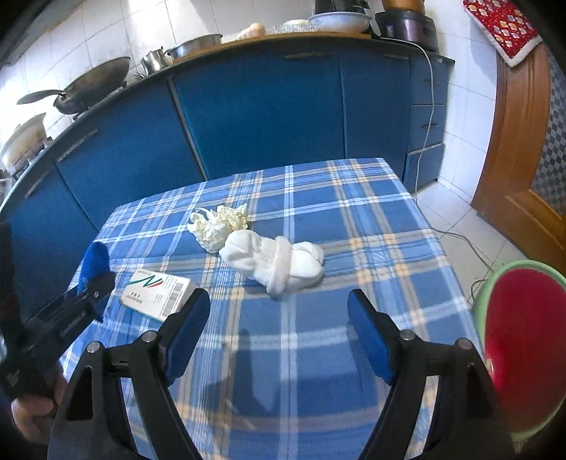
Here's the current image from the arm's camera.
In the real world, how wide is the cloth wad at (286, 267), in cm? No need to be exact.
About 4 centimeters.
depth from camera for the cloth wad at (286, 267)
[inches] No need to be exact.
About 7 inches.
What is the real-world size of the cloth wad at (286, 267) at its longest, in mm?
About 84 millimeters.
